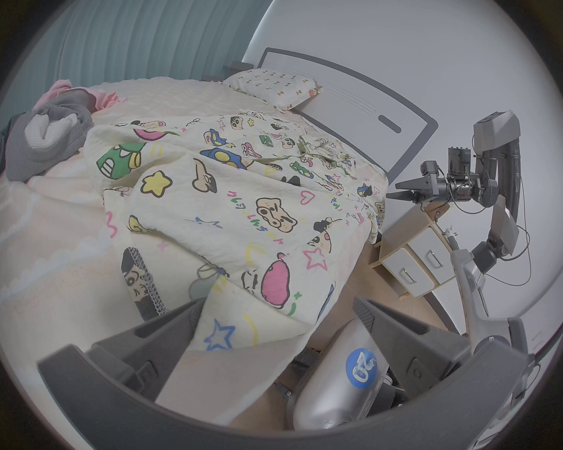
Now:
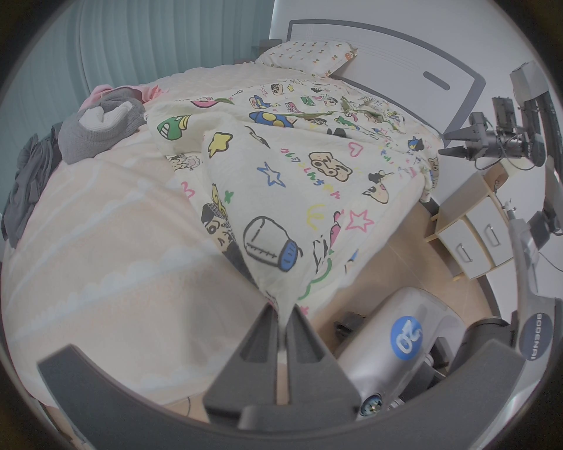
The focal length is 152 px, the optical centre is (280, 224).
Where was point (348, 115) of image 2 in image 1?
[304, 160]
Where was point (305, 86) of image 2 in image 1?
[265, 122]
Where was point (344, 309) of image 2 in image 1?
hidden
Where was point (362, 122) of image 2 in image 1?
[317, 168]
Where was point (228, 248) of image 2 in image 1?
moved
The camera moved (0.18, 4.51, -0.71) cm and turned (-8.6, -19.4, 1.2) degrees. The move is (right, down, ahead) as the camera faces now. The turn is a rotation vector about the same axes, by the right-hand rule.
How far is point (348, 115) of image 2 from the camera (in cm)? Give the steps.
In image 1: (304, 160)
Lens distortion: too large to triangulate
Depth by eye ≈ 25.2 cm
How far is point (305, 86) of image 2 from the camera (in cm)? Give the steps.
In image 1: (265, 122)
Lens distortion: too large to triangulate
Depth by eye ≈ 33.3 cm
